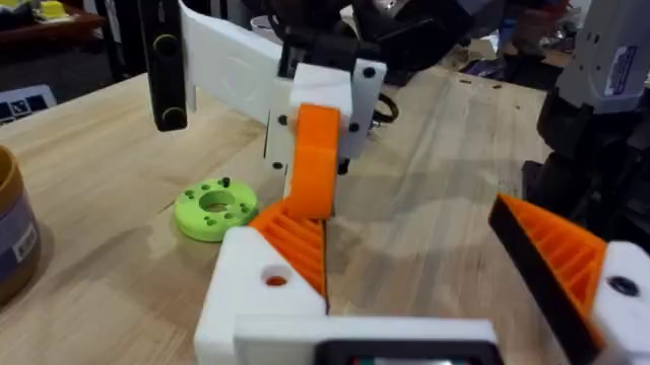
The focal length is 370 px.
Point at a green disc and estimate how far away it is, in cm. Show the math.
Pixel: (215, 206)
Endpoints: (181, 229), (246, 186)
Size in pixels = √((246 − 181)² + (229 − 186)²) = 78 px
Physical size ≈ 8.7 cm
Distance from the camera = focal length × physical size ÷ size in pixels = 370 × 8.7 ÷ 78 = 41.3 cm
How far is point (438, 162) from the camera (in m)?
0.553
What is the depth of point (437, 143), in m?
0.600
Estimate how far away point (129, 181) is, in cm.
44.7
